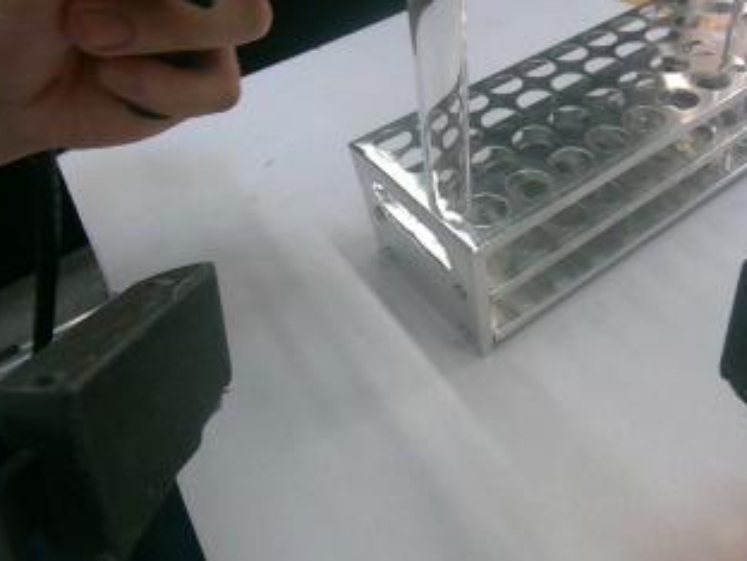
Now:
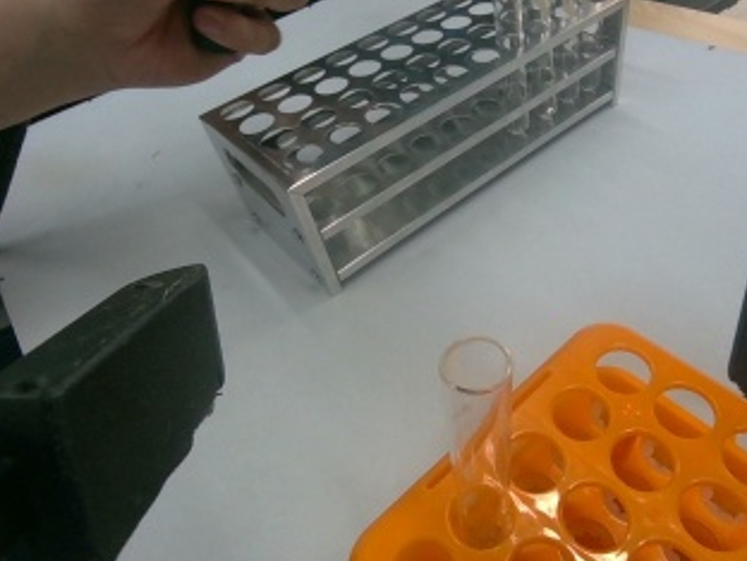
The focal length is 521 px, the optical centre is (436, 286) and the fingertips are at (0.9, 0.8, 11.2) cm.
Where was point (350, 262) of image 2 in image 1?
[509, 322]
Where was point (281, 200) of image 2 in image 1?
[451, 254]
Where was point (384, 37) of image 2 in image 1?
[547, 60]
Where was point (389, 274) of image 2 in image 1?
[547, 338]
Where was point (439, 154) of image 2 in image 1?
[616, 210]
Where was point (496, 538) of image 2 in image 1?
out of view
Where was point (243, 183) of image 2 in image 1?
[388, 218]
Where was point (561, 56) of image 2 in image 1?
out of view
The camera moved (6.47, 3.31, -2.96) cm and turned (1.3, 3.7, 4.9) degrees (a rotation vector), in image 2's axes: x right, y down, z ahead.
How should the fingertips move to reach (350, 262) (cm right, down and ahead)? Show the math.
Match in image 1: (509, 322)
Lens distortion: small
Without the rotation = (509, 322) rotated by (-1.3, -3.7, -4.9) degrees = (478, 329)
Parallax in x = 478 - 350 = 128 px
Pixels from centre = 478 - 436 = 42 px
Depth = (focal length * move right - pixels from centre * move ahead) / parallax = (521 * 6.47 - 42 * (-2.96)) / 128 = (3370.87 - (-124.32)) / 128 = 3495.19 / 128 = 27.3 cm
Right of the camera = (x - centre x) * depth / focal length = (350 - 436) * 27.3 / 521 = -4.5 cm
Down from the camera = (y - centre y) * depth / focal length = (262 - 286) * 27.3 / 521 = -1.3 cm
Offset = (right, down, depth) - fingertips = (-4.5, -1.3, 27.3) - (0.9, 0.8, 11.2) = (-5.4, -2.1, 16.1) cm
Between the fingers? no
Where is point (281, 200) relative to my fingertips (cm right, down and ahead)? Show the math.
Match in image 1: (451, 254)
Lens distortion: small
Without the rotation = (451, 254) rotated by (-1.3, -3.7, -4.9) degrees = (415, 266)
Parallax in x = 415 - 281 = 134 px
Pixels from centre = 415 - 436 = -21 px
Depth = (focal length * move right - pixels from centre * move ahead) / parallax = (521 * 6.47 - (-21) * (-2.96)) / 134 = (3370.87 - 62.16) / 134 = 3308.71 / 134 = 24.7 cm
Right of the camera = (x - centre x) * depth / focal length = (281 - 436) * 24.7 / 521 = -7.3 cm
Down from the camera = (y - centre y) * depth / focal length = (200 - 286) * 24.7 / 521 = -4.1 cm
Offset = (right, down, depth) - fingertips = (-7.3, -4.1, 24.7) - (0.9, 0.8, 11.2) = (-8.2, -4.9, 13.5) cm
Between the fingers? no
